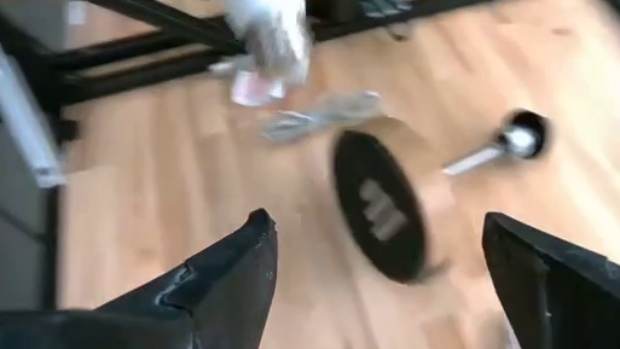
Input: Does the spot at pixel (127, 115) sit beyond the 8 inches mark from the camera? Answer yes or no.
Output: Yes
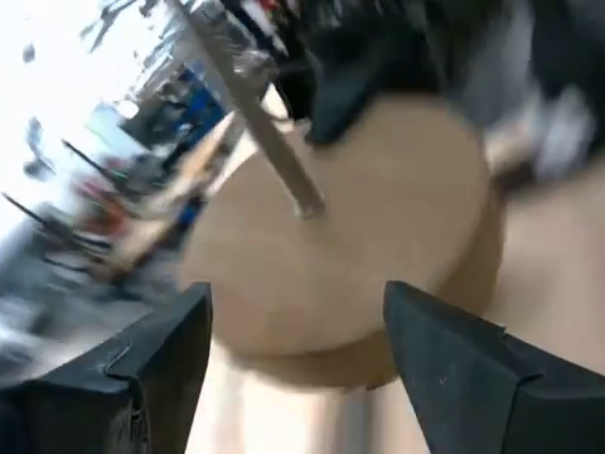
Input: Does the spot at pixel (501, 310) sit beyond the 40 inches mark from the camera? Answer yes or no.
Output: No
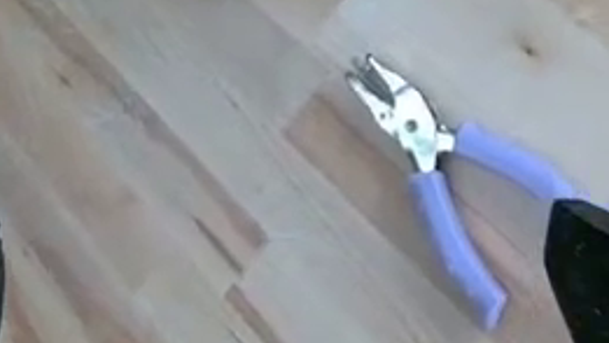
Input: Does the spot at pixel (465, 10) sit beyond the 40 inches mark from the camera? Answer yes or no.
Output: No
